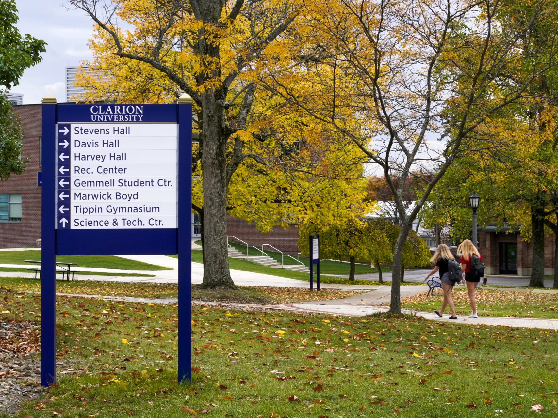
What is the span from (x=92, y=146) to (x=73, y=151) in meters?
0.19

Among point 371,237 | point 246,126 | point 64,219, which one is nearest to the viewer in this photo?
point 64,219

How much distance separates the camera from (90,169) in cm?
594

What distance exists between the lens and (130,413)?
495 centimetres

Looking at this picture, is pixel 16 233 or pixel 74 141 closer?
pixel 74 141

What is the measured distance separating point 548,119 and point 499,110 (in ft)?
7.99

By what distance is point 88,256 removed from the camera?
119 ft

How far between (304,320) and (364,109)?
4285 millimetres

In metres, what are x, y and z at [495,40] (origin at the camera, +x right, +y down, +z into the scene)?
(4.12, -3.21, 11.06)

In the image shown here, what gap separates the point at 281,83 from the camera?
38.5 feet

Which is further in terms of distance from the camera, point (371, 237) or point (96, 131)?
point (371, 237)

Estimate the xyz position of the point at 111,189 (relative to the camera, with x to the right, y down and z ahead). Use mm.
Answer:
(-1686, -194, 5925)

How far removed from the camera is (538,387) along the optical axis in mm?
6137

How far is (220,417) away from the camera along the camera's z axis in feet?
15.9

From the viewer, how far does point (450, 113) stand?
461 inches

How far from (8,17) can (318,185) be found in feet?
46.1

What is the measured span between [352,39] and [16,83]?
6020 mm

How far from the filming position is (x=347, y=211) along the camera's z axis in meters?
23.7

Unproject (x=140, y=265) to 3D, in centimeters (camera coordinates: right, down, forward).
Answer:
(-761, 312, 3226)

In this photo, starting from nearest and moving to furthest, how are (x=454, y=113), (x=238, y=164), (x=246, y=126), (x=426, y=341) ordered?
(x=426, y=341), (x=454, y=113), (x=246, y=126), (x=238, y=164)

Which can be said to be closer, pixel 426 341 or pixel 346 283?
pixel 426 341

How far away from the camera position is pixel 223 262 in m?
16.4

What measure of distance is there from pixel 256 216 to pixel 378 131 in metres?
12.9
